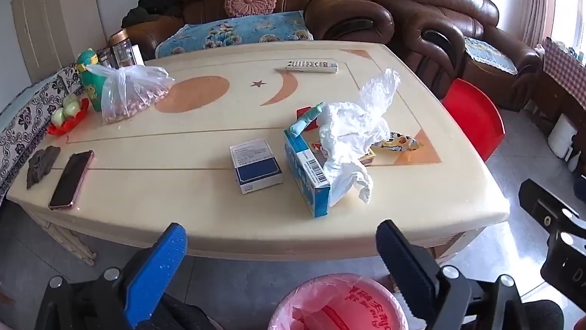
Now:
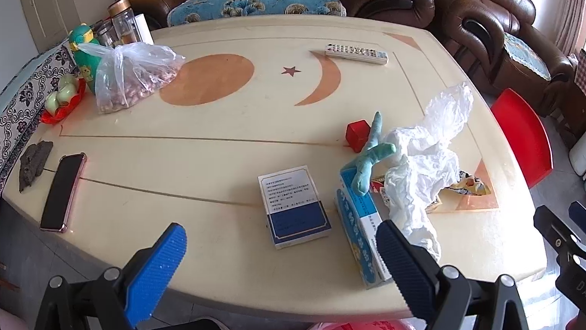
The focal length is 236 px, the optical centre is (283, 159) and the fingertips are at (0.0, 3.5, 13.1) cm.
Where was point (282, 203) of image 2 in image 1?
[246, 160]
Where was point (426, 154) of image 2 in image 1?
[353, 117]
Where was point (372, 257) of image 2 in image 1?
[309, 181]
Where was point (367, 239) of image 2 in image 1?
[303, 166]
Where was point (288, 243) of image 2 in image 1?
[251, 185]
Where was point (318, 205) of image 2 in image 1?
[273, 160]
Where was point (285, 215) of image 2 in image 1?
[248, 167]
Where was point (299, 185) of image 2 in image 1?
[259, 149]
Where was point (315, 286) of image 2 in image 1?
[273, 218]
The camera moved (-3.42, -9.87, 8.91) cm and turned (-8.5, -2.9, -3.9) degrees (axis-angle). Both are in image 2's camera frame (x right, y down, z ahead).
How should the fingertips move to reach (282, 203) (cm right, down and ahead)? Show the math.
In image 1: (246, 160)
Lens distortion: small
With the camera's turn undone = (246, 160) rotated by (8.5, 2.9, 3.9) degrees = (259, 123)
Disparity in y = 123 - 203 = -80 px
Pixels from centre = 123 - 159 = -36 px
Depth = (focal length × move down - pixels from centre × move ahead) / disparity = (236 × (-9.87) - (-36) × 8.91) / (-80) = (-2329.32 - (-320.76)) / (-80) = -2008.56 / (-80) = 25.1 cm
Right of the camera = (x - centre x) × depth / focal length = (282 - 283) × 25.1 / 236 = -0.1 cm
Down from the camera = (y - centre y) × depth / focal length = (203 - 159) × 25.1 / 236 = 4.7 cm
From the fingertips = (right, down, depth) - fingertips = (-0.1, 4.7, 25.1) - (0.0, 3.5, 13.1) = (-0.1, 1.2, 12.0) cm
Between the fingers? no
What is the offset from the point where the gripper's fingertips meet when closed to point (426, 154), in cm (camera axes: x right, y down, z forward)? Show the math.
In image 1: (353, 117)
Lens distortion: significant, but it mostly cancels in the depth
With the camera's turn undone = (353, 117) rotated by (8.5, 2.9, 3.9) degrees = (373, 84)
Disparity in y = 84 - 154 = -70 px
Pixels from centre = 84 - 159 = -75 px
Depth = (focal length × move down - pixels from centre × move ahead) / disparity = (236 × (-9.87) - (-75) × 8.91) / (-70) = (-2329.32 - (-668.25)) / (-70) = -1661.07 / (-70) = 23.7 cm
Right of the camera ≈ 16.5 cm
Down from the camera ≈ -0.6 cm
From the fingertips = (right, down, depth) - fingertips = (16.5, -0.6, 23.7) - (0.0, 3.5, 13.1) = (16.5, -4.1, 10.6) cm
Between the fingers? no
